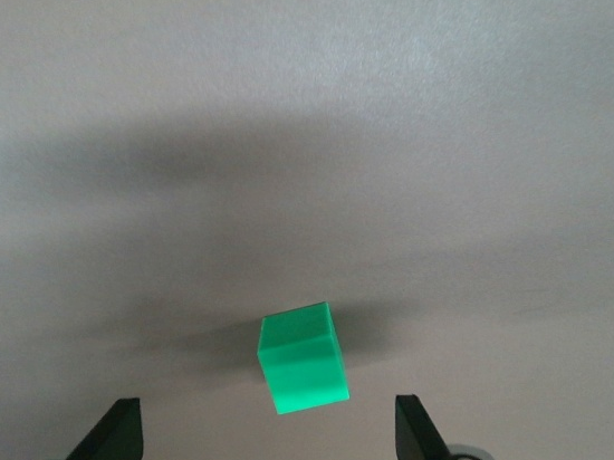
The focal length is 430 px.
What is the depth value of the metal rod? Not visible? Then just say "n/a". n/a
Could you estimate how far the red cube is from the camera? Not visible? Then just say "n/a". n/a
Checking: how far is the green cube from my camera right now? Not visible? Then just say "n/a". roughly 18.9 centimeters
